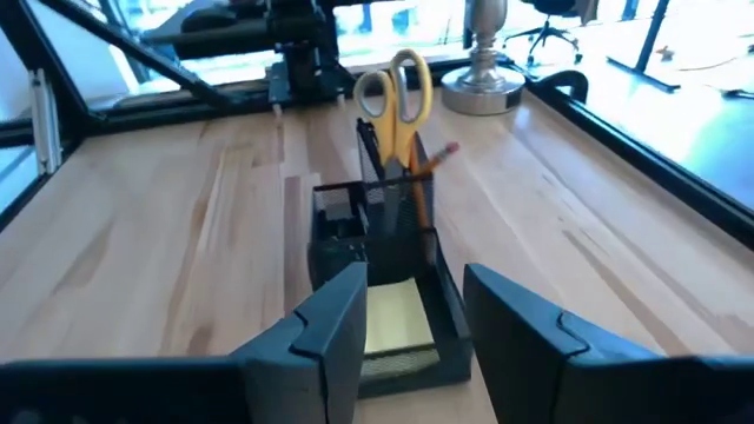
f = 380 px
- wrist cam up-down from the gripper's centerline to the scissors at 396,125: up 0.4 in
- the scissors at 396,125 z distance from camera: 12.9 in
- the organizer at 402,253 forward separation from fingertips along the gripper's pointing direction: 7.5 in
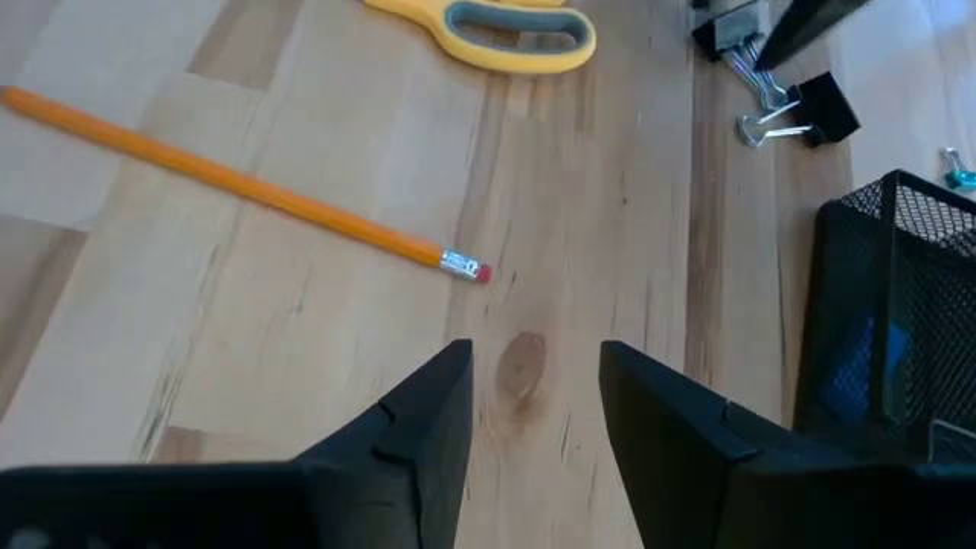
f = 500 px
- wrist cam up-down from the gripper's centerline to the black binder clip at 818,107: up 1.9 in
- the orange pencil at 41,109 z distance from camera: 6.7 in
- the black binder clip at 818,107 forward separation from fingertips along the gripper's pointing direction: 6.3 in
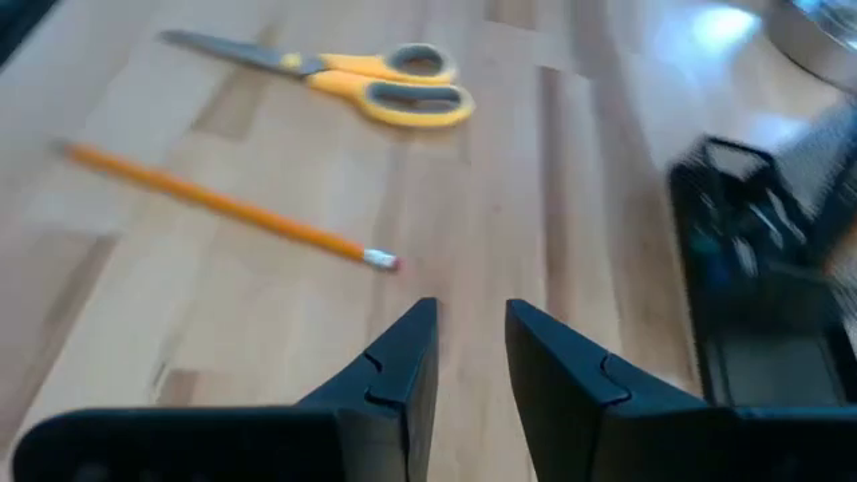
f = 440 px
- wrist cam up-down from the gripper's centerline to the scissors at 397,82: up 2.1 in
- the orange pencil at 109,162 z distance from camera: 8.7 in
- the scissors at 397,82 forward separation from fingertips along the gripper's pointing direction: 8.0 in
